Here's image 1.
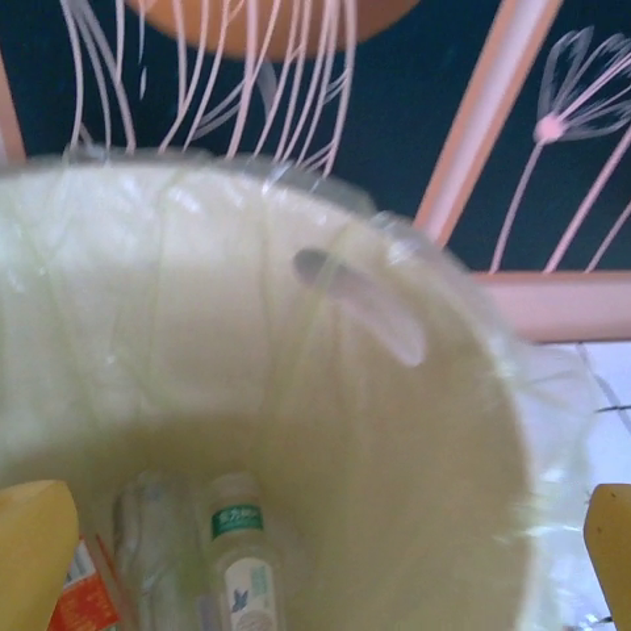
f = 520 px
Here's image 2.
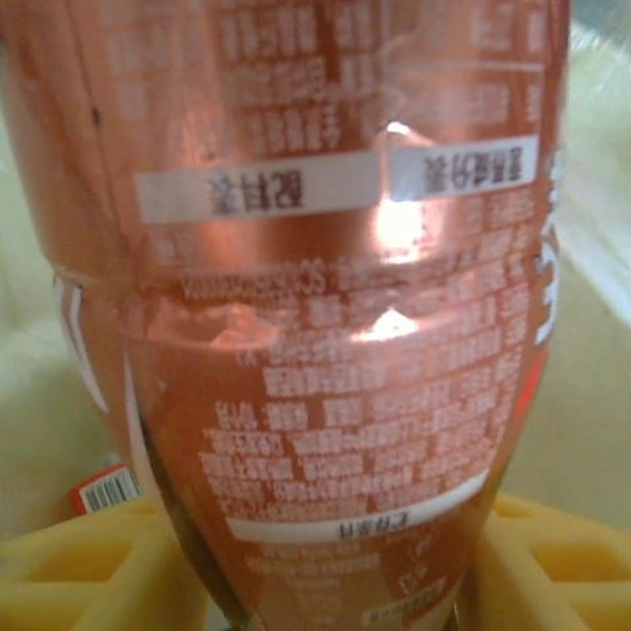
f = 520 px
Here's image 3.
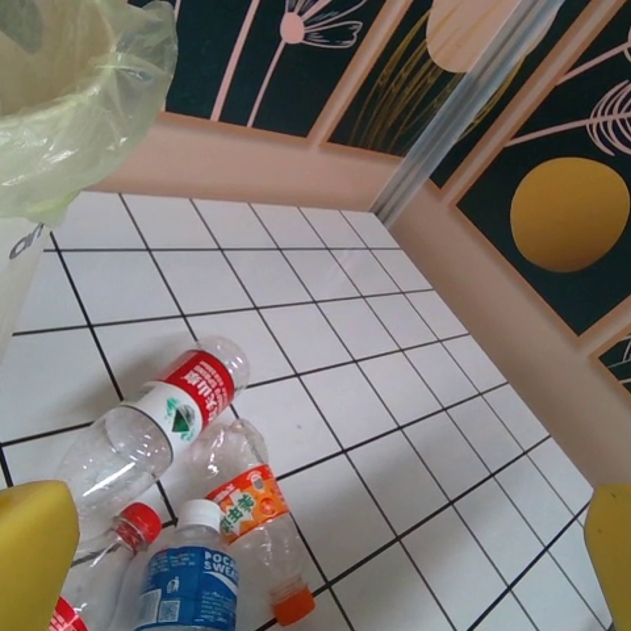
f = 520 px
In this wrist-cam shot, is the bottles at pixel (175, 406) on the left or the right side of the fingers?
Left
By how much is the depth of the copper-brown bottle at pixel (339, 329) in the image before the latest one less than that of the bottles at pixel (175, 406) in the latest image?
0.351m
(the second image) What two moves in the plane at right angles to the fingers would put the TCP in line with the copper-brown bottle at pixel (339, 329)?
Right 0.000m and up 0.049m
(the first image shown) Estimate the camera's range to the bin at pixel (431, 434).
0.243m
